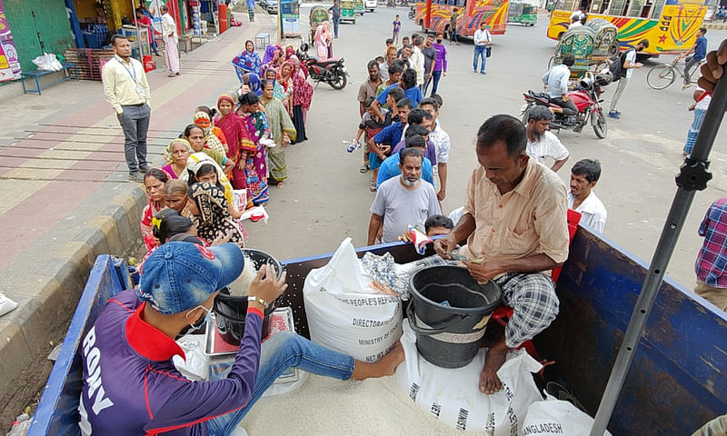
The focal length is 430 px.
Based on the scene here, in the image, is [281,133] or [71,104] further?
[71,104]

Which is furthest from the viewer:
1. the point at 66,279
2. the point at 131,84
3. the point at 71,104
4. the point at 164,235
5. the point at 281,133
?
the point at 71,104

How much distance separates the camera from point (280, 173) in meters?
6.52

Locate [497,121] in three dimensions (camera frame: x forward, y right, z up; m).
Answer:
(2.04, 0.64, 0.46)

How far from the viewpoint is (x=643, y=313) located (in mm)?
1399

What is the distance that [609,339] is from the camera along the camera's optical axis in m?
2.31

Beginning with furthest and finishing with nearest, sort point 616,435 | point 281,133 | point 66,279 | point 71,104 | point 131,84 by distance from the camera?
point 71,104 > point 281,133 > point 131,84 > point 66,279 > point 616,435

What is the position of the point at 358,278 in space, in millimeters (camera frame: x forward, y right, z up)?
(2404, -28, -340)

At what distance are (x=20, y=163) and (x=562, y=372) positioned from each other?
6582mm

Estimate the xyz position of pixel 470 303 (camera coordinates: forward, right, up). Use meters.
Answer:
(2.54, 0.63, -0.51)

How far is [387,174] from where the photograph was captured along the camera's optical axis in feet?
13.5

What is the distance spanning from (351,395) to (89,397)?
1293mm

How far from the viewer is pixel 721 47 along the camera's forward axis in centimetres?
119

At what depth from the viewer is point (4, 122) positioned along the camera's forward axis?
695 centimetres

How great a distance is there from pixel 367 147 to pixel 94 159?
3808 mm

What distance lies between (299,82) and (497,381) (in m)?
6.65

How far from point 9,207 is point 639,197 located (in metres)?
8.07

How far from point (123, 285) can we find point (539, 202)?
241 cm

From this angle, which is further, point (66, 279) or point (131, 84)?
point (131, 84)

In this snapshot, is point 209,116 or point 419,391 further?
point 209,116

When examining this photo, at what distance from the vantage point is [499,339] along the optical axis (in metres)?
2.43

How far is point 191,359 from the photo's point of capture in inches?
93.8

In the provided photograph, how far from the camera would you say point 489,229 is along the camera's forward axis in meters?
2.39
